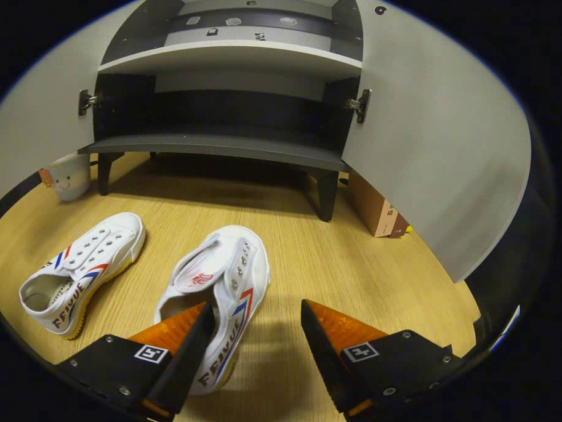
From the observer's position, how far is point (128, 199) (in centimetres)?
28.3

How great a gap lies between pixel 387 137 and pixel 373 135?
0.093 ft

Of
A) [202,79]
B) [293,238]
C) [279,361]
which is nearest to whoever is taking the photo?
[279,361]

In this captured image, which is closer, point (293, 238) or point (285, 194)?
point (293, 238)

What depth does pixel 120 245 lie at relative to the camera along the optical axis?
0.522 feet

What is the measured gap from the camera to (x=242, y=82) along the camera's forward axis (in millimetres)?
401

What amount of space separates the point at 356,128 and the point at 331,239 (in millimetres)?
198

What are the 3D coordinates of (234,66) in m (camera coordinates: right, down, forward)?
(-0.095, -0.392, 0.339)

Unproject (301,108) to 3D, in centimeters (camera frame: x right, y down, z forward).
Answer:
(6.5, -31.2, 46.3)

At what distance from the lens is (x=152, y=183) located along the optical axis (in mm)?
345

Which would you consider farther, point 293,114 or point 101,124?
point 293,114

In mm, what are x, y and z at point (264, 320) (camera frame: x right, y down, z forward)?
(-13, 127, 172)

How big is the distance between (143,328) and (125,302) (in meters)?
0.040

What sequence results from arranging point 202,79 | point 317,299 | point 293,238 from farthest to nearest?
point 202,79 > point 293,238 > point 317,299

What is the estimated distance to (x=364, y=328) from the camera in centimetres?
9.2

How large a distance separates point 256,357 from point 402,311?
20.5cm

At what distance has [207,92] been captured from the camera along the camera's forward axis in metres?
0.405

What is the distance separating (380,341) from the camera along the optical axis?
6.7cm

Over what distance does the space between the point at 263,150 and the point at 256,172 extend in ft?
0.685

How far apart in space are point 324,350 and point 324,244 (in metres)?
0.220

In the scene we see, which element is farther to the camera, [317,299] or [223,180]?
[223,180]

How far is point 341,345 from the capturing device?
78mm

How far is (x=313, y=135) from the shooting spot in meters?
0.472
